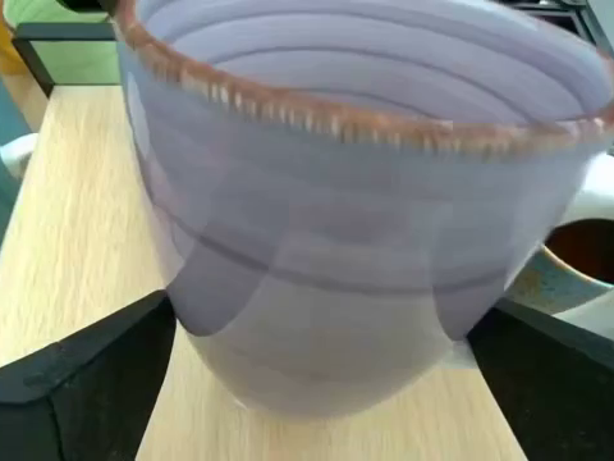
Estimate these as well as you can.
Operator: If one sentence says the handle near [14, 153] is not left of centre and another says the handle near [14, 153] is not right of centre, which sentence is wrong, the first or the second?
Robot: the first
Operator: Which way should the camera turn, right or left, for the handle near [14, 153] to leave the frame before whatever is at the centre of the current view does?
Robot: right
